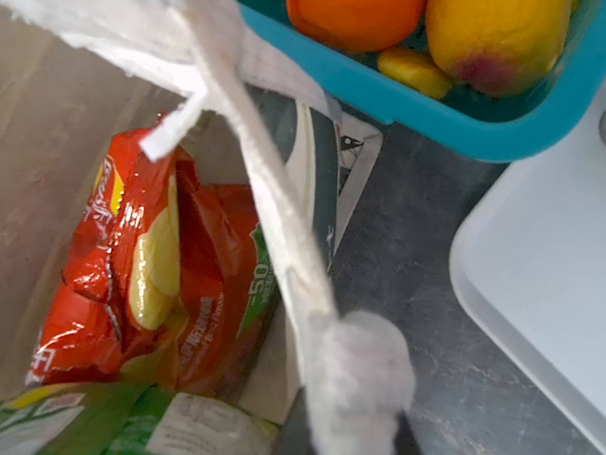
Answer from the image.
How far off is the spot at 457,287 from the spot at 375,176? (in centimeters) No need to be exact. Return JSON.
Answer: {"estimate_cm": 8}
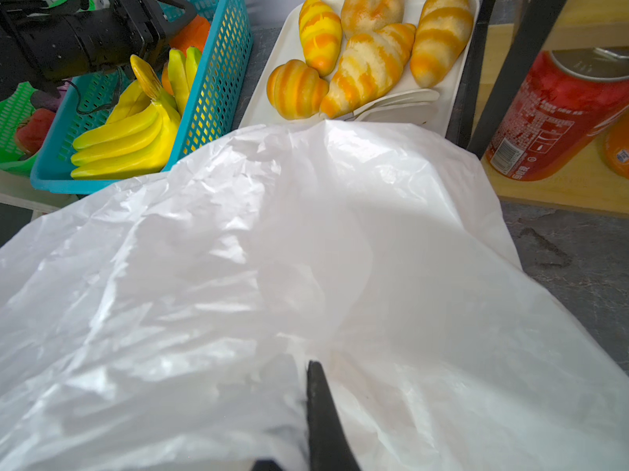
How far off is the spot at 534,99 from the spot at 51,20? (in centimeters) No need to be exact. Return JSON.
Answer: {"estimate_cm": 45}
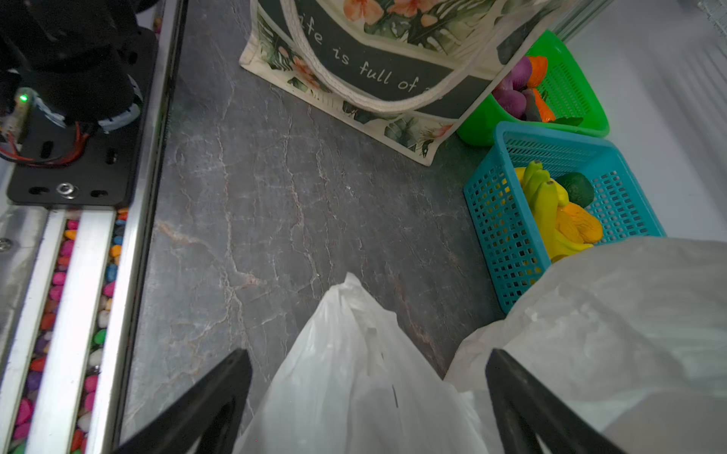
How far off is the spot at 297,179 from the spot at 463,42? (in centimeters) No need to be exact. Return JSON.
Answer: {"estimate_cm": 21}
